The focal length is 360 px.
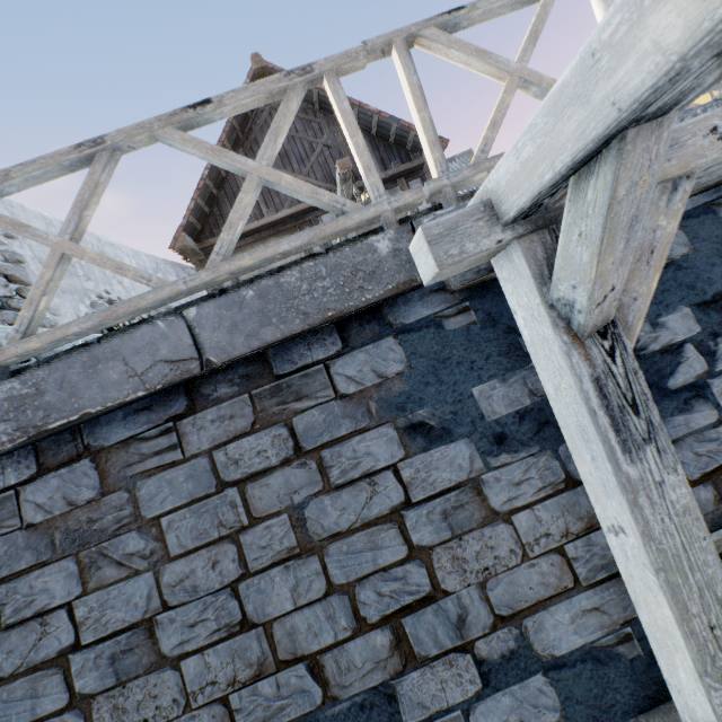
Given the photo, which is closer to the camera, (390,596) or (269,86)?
(390,596)

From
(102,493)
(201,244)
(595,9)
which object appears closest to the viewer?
(102,493)

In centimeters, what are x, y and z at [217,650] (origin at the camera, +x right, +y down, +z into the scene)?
(-79, 159, 198)

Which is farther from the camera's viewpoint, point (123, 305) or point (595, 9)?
point (595, 9)

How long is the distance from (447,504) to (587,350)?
118cm

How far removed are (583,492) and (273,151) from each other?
2.74m

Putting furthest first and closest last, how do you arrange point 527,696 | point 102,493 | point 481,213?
point 102,493, point 527,696, point 481,213

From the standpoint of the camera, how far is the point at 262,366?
2.28 m

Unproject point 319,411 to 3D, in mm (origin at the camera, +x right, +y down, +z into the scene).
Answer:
(-253, 308, 2215)

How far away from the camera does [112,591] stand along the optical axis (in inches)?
80.9

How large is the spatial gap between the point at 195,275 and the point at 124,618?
1988 mm

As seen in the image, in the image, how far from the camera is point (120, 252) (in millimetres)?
6203

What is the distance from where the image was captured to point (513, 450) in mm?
2137

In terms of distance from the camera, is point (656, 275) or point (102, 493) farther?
point (102, 493)

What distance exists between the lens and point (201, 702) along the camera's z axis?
6.37ft

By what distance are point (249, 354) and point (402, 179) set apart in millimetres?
7574

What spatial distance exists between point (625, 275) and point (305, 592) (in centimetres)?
216

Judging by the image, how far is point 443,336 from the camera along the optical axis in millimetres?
2279

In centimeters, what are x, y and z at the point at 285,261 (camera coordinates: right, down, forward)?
(-171, -228, 825)

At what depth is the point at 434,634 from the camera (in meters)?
1.97

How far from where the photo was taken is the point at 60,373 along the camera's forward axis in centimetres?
204

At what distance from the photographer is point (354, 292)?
2.12 m

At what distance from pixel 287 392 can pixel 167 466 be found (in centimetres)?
84
